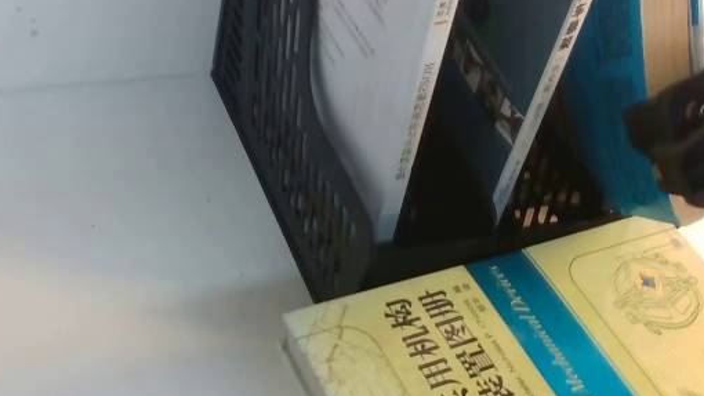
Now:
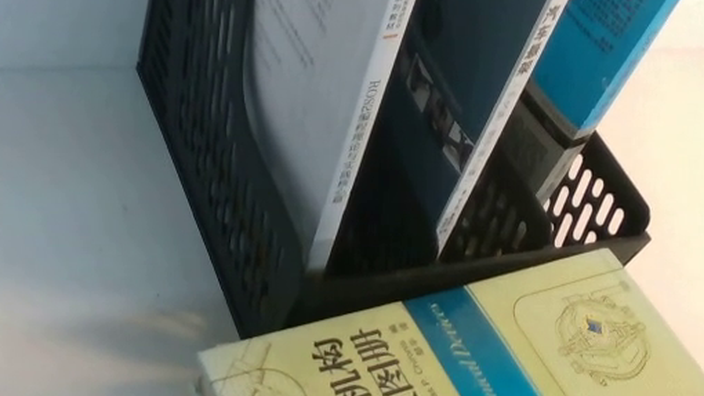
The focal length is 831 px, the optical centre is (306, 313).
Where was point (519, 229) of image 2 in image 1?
[573, 198]
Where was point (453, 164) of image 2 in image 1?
[505, 138]
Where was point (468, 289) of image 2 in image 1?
[526, 252]
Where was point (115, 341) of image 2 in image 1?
[206, 317]
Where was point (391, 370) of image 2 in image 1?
[456, 325]
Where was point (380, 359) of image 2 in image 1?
[446, 316]
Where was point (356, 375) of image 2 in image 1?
[425, 330]
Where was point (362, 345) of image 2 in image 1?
[429, 304]
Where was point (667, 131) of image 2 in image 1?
out of view
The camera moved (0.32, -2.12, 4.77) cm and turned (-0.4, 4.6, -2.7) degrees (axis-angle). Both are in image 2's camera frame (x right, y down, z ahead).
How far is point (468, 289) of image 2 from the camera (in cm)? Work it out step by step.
Same point in image 1: (526, 252)
Lens distortion: small
Corrected for the turn = (526, 252) rotated by (0.4, -4.6, 2.7) degrees = (459, 256)
Shift in y = 256 - 289 = -33 px
Pixels from centre = 256 - 313 = -57 px
Depth = (focal length * move down - pixels from centre * move ahead) / shift = (831 * (-2.12) - (-57) * 4.77) / (-33) = (-1761.72 - (-271.89)) / (-33) = -1489.83 / (-33) = 45.1 cm
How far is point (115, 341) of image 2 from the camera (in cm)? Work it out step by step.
Same point in image 1: (206, 317)
Lens distortion: small
Corrected for the turn = (206, 317) rotated by (0.4, -4.6, 2.7) degrees = (138, 305)
Shift in y = 305 - 341 = -36 px
Pixels from centre = 305 - 313 = -8 px
Depth = (focal length * move down - pixels from centre * move ahead) / shift = (831 * (-2.12) - (-8) * 4.77) / (-36) = (-1761.72 - (-38.16)) / (-36) = -1723.56 / (-36) = 47.9 cm
